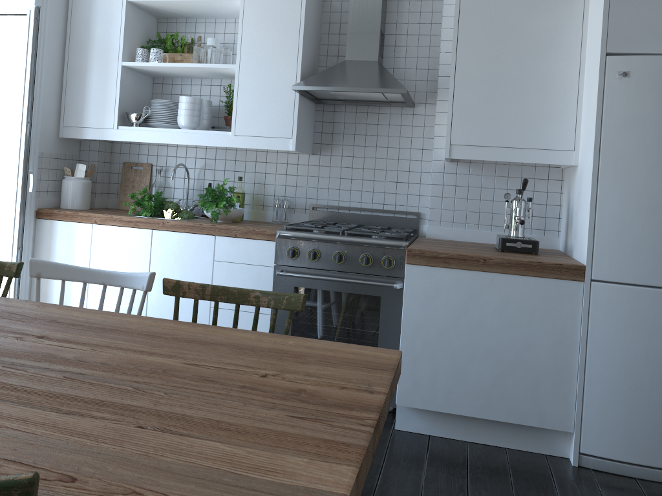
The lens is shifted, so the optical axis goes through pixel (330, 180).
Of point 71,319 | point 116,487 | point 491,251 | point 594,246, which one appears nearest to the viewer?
point 116,487

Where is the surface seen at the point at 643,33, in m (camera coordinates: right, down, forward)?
(1.35, -0.63, 2.46)

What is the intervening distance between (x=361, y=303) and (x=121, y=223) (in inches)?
59.9

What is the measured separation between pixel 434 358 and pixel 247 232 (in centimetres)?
122

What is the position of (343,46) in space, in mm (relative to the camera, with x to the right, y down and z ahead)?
(80, -849, 3622)

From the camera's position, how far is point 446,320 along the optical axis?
2.62m

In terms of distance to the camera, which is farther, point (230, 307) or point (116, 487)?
point (230, 307)

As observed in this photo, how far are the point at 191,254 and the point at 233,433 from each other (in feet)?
7.78

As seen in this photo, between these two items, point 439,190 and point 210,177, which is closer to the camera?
point 439,190

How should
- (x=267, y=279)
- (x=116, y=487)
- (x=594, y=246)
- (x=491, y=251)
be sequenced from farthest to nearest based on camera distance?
1. (x=267, y=279)
2. (x=491, y=251)
3. (x=594, y=246)
4. (x=116, y=487)

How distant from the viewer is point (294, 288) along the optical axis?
298 cm

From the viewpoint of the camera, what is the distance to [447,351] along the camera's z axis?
2619 millimetres

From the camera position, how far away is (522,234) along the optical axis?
2942 millimetres

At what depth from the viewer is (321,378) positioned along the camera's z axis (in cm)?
130

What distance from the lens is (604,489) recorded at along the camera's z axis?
2.30 metres

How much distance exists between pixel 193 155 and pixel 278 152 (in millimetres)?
599

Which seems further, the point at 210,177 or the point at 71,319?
the point at 210,177

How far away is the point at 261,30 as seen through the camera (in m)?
3.34

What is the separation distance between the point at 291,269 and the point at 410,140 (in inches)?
44.5

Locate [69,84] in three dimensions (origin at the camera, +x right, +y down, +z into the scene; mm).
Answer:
(-1667, -608, 3628)

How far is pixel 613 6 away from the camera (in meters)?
2.49

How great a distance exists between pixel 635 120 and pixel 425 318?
4.15 ft

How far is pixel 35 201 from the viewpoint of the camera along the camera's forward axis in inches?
137
